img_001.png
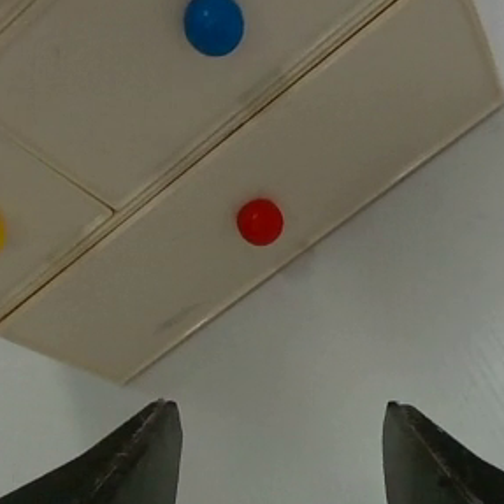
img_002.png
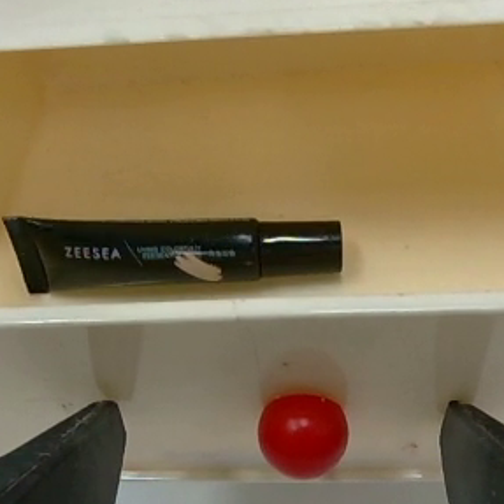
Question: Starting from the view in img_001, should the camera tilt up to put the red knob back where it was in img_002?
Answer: Yes.

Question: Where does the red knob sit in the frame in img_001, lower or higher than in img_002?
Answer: Higher.

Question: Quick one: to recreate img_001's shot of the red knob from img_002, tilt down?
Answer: Yes.

